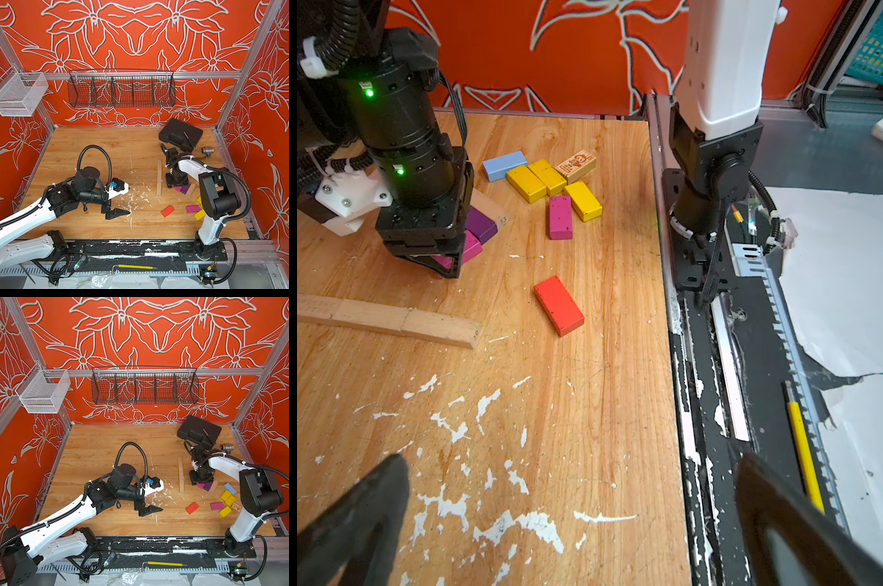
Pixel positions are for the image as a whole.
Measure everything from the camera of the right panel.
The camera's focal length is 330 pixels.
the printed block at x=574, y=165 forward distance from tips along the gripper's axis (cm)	43.8
